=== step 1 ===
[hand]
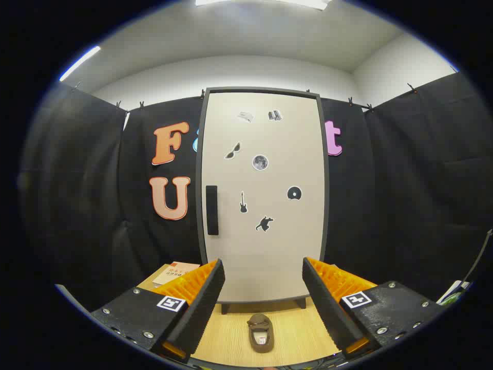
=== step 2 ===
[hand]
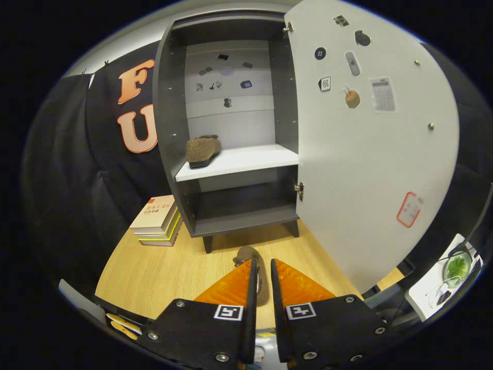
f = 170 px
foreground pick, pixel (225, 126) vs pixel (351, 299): pixel (351, 299)
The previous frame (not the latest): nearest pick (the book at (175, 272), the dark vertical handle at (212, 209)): the dark vertical handle
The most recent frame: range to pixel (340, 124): 24 cm
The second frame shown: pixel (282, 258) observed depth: 45 cm
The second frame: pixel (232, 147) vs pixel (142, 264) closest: pixel (142, 264)
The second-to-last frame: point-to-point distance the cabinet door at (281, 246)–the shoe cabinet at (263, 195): 17 cm
